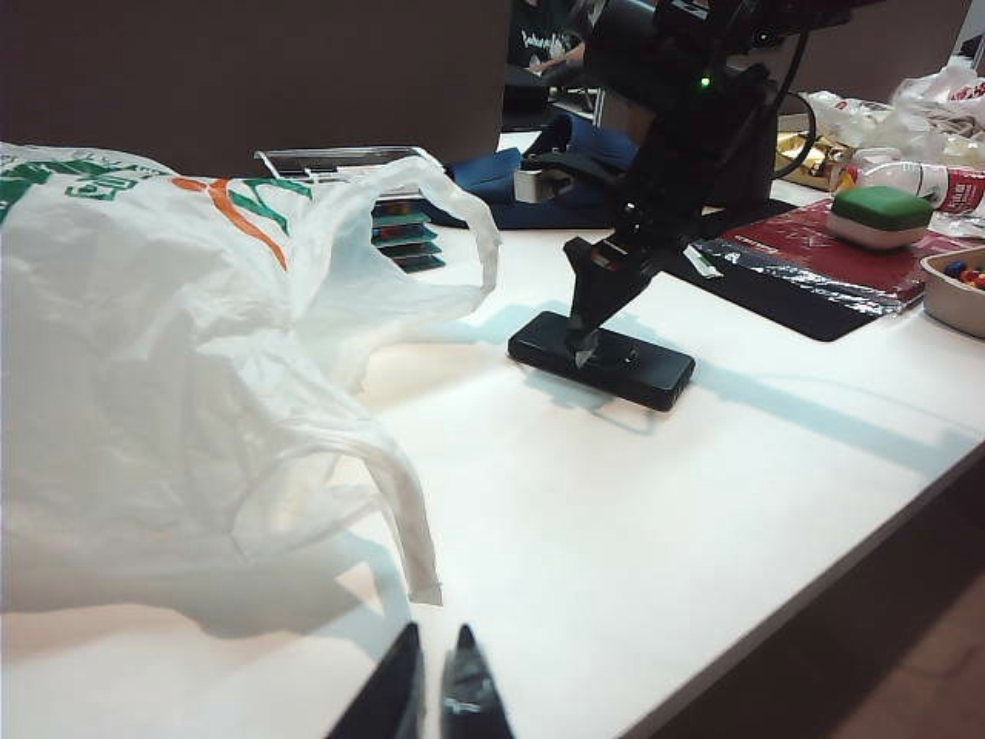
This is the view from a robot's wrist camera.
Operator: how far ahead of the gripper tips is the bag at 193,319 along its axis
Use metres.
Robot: Roughly 0.208m.
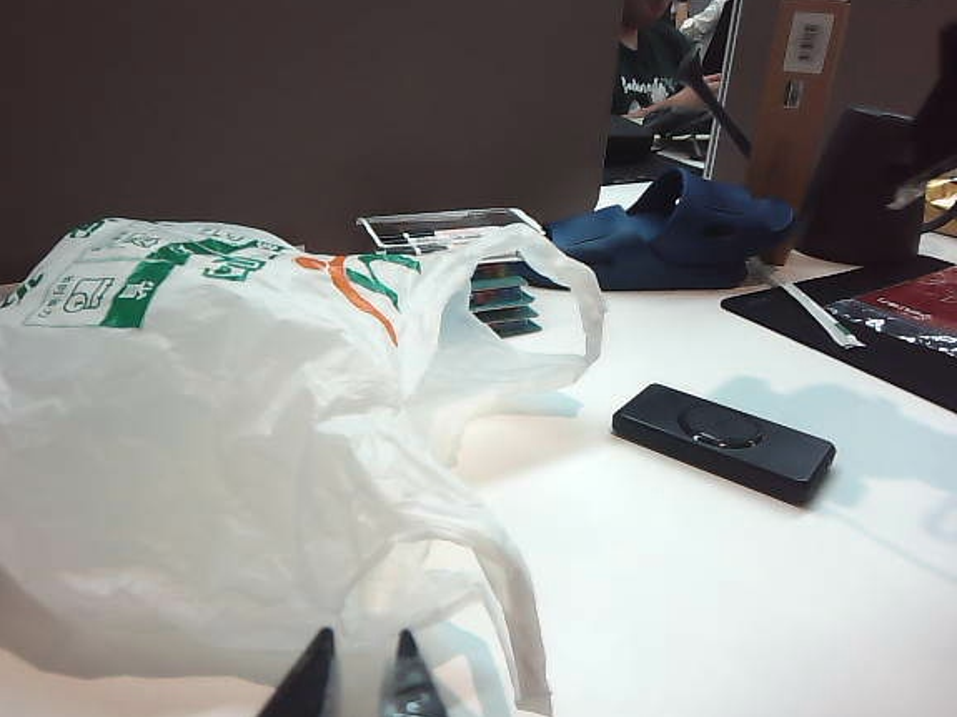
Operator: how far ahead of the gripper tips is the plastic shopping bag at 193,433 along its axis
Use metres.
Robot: Roughly 0.224m.
